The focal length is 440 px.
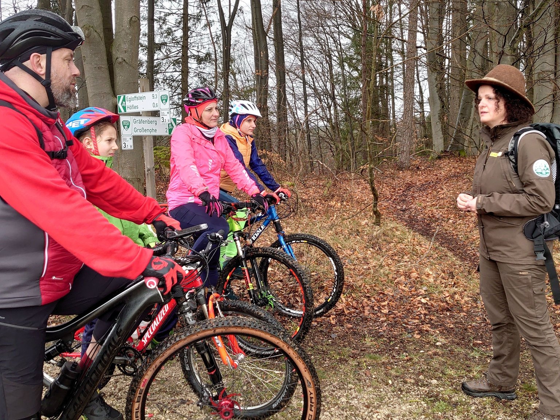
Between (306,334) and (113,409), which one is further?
(306,334)

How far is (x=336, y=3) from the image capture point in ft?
28.9

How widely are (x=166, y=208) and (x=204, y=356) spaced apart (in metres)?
1.07

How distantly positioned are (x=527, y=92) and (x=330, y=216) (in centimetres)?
778

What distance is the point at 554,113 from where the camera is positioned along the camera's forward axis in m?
10.0

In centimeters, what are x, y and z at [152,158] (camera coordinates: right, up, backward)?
(-192, 79, -685)

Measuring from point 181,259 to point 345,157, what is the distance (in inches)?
488

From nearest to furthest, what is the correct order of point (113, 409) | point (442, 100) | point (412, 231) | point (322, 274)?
point (113, 409), point (322, 274), point (412, 231), point (442, 100)

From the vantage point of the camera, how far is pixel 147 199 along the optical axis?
9.80 ft

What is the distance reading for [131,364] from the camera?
2846mm

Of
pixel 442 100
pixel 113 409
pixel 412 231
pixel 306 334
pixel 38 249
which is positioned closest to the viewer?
pixel 38 249

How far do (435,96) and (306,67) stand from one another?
5790mm

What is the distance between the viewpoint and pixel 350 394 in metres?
3.43

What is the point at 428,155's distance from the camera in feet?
58.1

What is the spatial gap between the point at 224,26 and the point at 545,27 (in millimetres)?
12235

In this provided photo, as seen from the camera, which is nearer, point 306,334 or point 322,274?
point 306,334

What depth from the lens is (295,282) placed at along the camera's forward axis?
13.9ft

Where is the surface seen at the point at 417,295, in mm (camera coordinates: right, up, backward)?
(1836, -1136, -5702)

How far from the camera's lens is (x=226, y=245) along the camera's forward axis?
14.7 feet

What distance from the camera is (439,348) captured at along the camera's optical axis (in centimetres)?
425

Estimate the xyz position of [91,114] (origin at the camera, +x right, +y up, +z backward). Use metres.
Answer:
(-1.44, 0.73, -3.50)

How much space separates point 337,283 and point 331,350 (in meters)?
0.72
